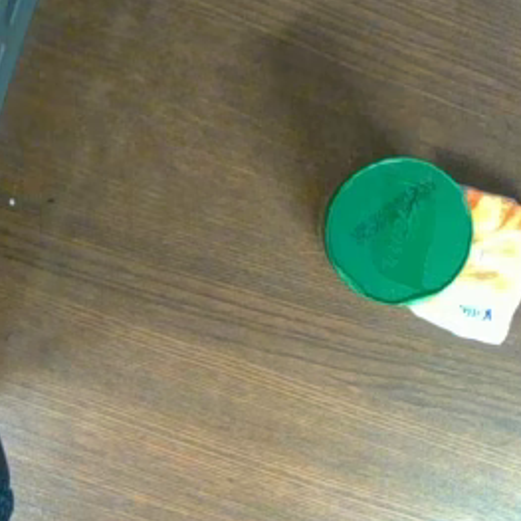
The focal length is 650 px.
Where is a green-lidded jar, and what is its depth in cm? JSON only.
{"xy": [397, 216], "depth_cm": 28.6}
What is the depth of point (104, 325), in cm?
36.2
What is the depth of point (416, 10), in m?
0.367
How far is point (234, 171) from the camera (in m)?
0.364
